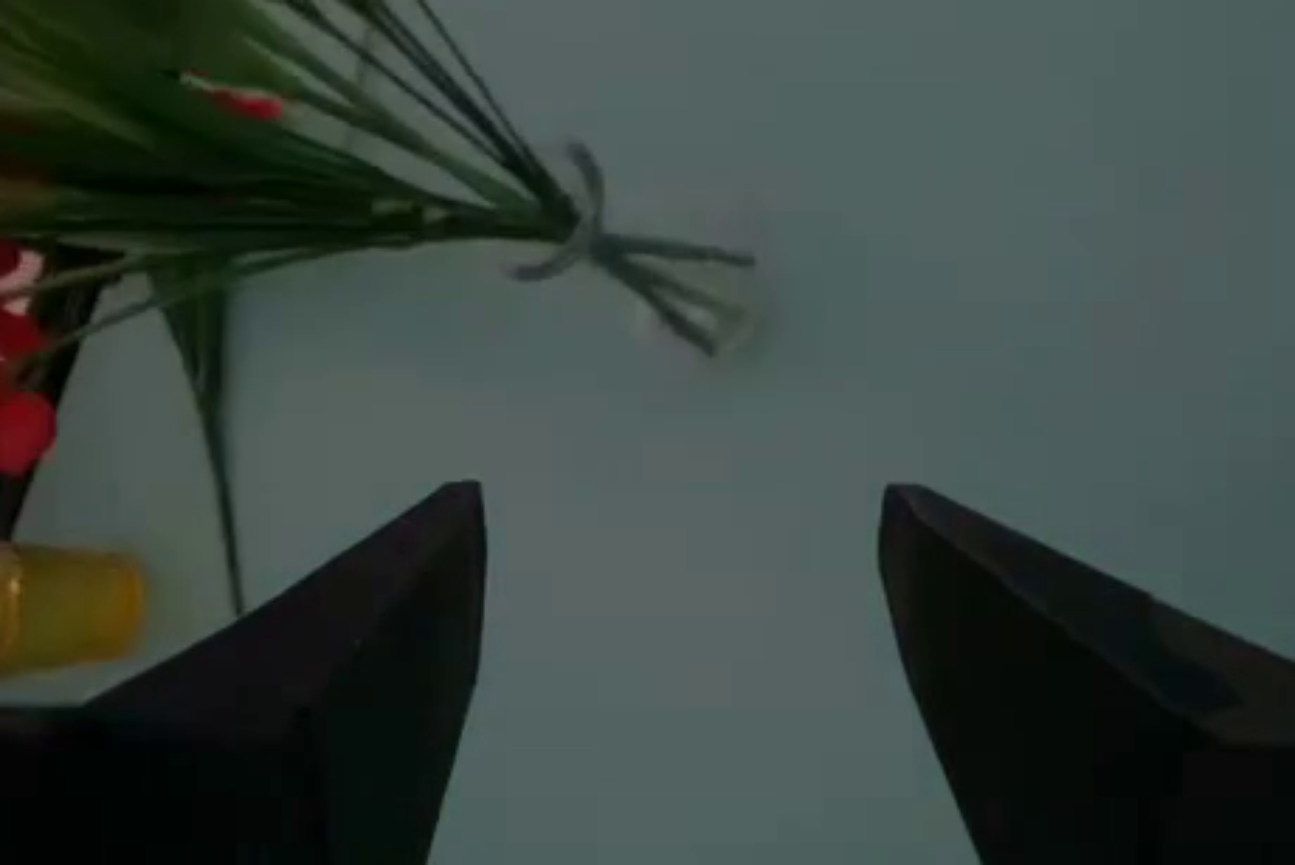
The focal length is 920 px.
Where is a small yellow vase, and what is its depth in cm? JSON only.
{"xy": [38, 610], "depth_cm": 46.6}
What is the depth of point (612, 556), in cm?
35.2
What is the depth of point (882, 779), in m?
0.28
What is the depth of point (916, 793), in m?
0.28
